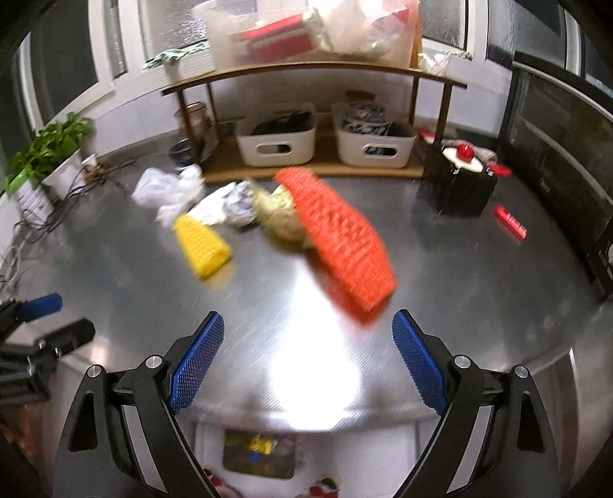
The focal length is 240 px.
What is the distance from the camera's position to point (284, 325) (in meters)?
0.217

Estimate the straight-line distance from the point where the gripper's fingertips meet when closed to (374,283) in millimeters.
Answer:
76

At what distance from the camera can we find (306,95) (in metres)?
0.464

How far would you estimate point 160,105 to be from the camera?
44.7 cm

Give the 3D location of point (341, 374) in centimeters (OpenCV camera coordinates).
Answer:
(3.1, 10.7, 18.4)

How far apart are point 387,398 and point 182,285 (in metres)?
0.246

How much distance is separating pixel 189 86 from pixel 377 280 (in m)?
0.350

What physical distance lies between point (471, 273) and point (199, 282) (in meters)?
0.328

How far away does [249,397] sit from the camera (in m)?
0.172

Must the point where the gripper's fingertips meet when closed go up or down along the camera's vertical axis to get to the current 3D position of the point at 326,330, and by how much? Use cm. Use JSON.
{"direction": "down", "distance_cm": 3.7}

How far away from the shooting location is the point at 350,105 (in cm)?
33.2

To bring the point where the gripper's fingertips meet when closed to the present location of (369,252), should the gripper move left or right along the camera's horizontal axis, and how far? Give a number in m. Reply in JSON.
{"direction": "right", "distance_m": 0.052}

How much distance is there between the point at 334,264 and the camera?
0.617 feet

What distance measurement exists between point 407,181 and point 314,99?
0.991 ft

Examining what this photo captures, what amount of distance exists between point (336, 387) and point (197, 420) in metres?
0.130

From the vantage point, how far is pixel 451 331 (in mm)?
199

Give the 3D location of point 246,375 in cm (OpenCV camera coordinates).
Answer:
(-5.3, 11.0, 18.5)

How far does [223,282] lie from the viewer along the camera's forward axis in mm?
250

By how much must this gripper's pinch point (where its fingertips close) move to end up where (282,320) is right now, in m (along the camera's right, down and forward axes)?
(-0.024, 0.029, 0.091)

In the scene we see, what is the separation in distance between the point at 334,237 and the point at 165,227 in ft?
0.894

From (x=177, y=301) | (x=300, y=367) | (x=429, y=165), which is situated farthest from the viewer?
(x=429, y=165)

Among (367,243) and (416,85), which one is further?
(416,85)

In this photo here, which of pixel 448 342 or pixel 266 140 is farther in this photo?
pixel 266 140

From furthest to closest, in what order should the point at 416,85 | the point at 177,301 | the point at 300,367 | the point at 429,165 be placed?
1. the point at 416,85
2. the point at 429,165
3. the point at 177,301
4. the point at 300,367

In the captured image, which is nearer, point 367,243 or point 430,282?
point 367,243

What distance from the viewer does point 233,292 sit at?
9.52 inches

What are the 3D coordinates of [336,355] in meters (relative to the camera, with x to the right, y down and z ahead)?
(0.027, 0.093, 0.195)
